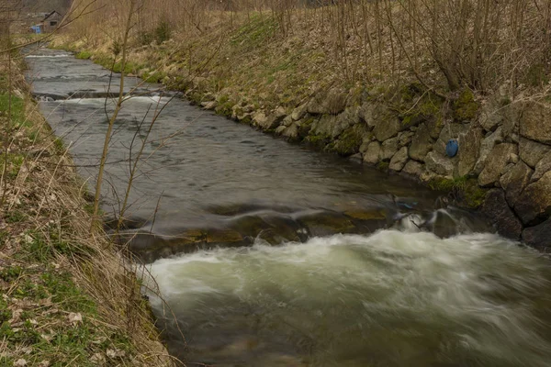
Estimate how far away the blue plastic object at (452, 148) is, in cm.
926.6
